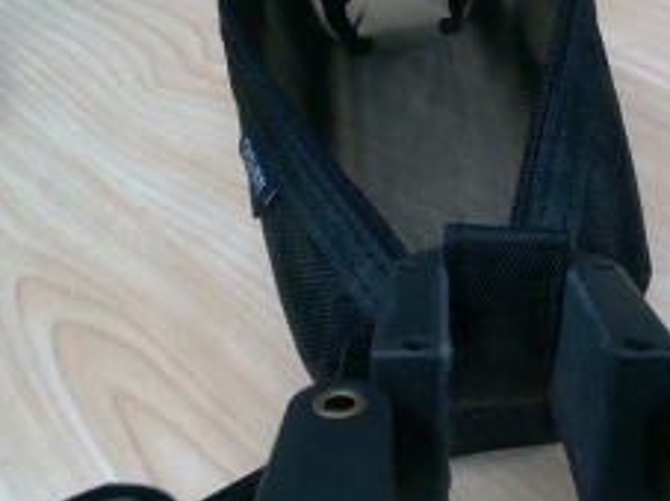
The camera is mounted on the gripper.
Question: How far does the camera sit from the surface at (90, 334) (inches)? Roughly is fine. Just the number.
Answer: 8

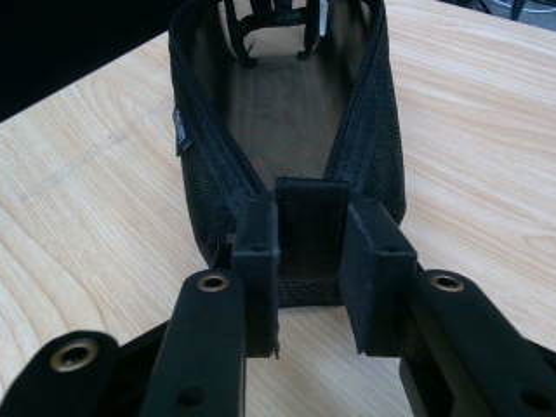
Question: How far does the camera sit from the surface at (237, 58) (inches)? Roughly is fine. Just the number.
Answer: 10

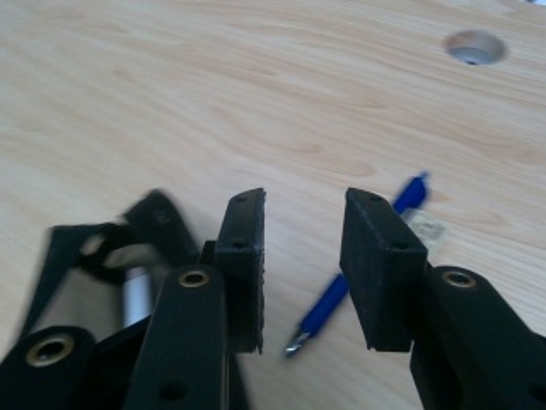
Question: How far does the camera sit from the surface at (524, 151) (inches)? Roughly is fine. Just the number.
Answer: 10

